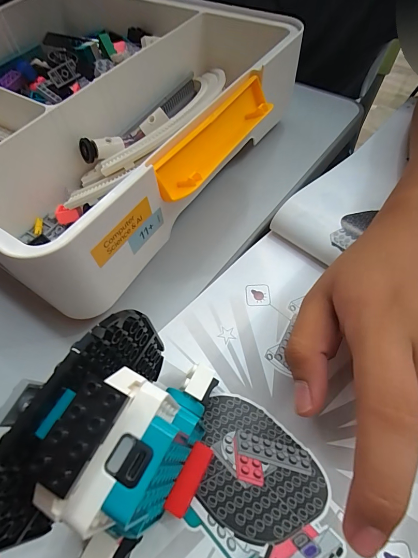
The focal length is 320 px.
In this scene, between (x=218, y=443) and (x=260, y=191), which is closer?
(x=218, y=443)

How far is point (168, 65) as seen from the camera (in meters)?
0.315

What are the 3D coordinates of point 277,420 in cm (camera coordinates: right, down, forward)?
(3.9, 8.0, 17.8)

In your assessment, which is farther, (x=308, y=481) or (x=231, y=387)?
(x=231, y=387)

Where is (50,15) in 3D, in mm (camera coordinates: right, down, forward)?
(-194, -323, 388)

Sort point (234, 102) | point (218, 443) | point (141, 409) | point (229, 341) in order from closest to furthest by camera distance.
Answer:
point (141, 409) → point (218, 443) → point (229, 341) → point (234, 102)

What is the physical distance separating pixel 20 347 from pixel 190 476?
0.146m

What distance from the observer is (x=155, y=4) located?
0.332 m

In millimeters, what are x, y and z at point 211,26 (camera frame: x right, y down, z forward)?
(3, -247, 308)

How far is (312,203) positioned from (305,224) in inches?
0.95

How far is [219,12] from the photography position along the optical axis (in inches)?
11.83

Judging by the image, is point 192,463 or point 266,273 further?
point 266,273

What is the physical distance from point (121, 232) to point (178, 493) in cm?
13.6

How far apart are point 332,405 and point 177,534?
4.12 inches

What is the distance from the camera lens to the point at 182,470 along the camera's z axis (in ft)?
0.499

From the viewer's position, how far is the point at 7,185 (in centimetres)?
22.6

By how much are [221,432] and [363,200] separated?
19.7 centimetres

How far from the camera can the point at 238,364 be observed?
196mm

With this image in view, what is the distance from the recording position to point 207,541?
0.152 m

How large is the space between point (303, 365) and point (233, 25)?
0.322 m

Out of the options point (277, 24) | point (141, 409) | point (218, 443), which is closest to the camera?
point (141, 409)

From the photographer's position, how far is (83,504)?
3.78 inches

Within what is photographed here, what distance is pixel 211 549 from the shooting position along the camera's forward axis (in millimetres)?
150
